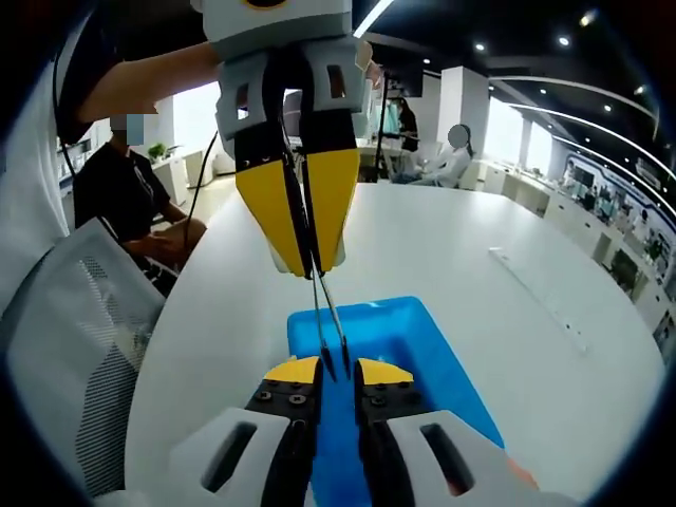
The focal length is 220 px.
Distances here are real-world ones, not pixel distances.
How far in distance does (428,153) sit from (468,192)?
253.8cm

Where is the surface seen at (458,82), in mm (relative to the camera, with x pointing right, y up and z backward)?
(2056, 3060, -2569)

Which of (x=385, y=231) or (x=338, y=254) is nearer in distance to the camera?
(x=338, y=254)

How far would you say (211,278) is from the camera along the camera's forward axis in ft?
0.945

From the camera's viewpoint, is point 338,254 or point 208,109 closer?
point 338,254

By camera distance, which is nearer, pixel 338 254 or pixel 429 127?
pixel 338 254

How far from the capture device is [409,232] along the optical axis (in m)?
0.431

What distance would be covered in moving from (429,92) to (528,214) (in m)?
3.884

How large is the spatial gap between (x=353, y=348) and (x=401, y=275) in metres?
0.147

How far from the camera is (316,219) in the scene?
8.1 centimetres

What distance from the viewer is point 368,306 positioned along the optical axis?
192mm

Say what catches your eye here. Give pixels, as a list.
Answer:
- mesh office chair [78, 318]

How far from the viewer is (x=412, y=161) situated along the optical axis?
215.3 centimetres

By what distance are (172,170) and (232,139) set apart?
10.824 ft

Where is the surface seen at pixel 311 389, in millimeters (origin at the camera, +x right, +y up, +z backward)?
(-12, -51, -76)

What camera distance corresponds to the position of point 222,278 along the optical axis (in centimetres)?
28.9

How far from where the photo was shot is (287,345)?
0.209 meters

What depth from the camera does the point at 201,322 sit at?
0.219 m
